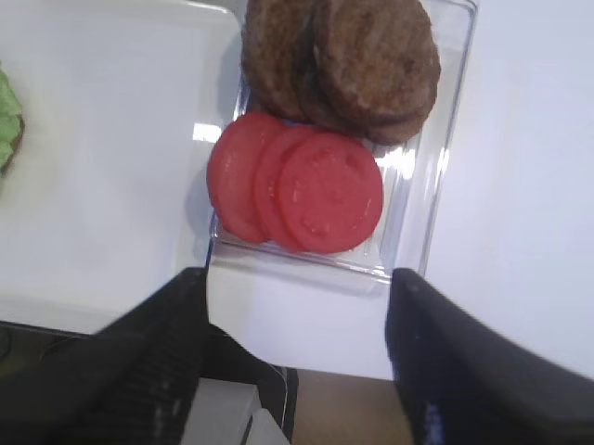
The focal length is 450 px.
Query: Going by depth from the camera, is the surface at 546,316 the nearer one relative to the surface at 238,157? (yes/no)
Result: no
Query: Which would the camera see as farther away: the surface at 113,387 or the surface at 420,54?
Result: the surface at 420,54
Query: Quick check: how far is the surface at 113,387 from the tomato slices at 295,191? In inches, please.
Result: 8.2 inches
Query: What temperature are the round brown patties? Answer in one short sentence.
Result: The photo can't show how hot or cold the patties are.
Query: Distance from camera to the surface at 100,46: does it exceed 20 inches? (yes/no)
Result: no
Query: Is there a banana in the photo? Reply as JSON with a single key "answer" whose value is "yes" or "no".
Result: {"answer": "no"}
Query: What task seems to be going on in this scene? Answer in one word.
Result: Burger-making
